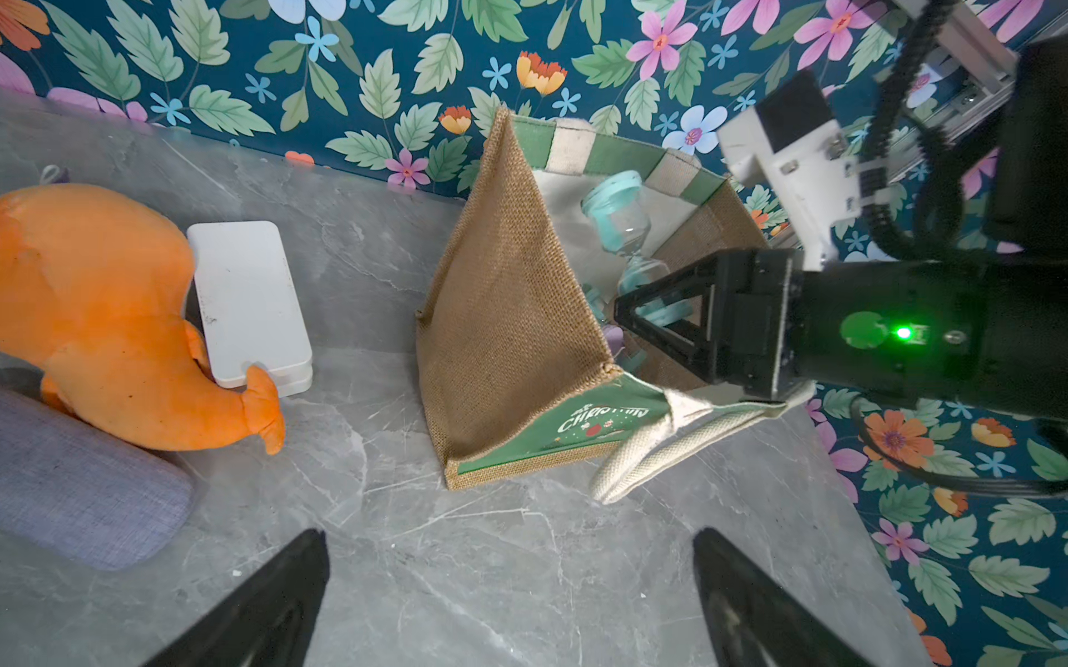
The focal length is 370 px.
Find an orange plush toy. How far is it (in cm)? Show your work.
Position in the image: (94, 258)
Edge pixels: (142, 205), (142, 446)
Apparent size = 446 - 205 = 241 px
Physical size ≈ 16.0 cm
Distance = focal length · physical size / apparent size = 370 · 16.0 / 241 = 24.6 cm
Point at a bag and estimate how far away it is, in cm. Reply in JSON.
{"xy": [532, 401], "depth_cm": 22.2}
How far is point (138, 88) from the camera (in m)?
0.381
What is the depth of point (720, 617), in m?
0.084
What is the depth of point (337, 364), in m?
0.360
